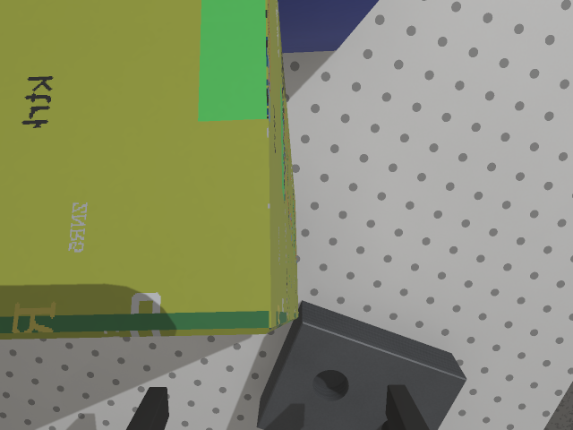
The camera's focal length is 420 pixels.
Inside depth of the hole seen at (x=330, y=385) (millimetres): 9
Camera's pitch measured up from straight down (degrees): 16
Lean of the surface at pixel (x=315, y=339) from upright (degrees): 90
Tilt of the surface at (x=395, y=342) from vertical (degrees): 0
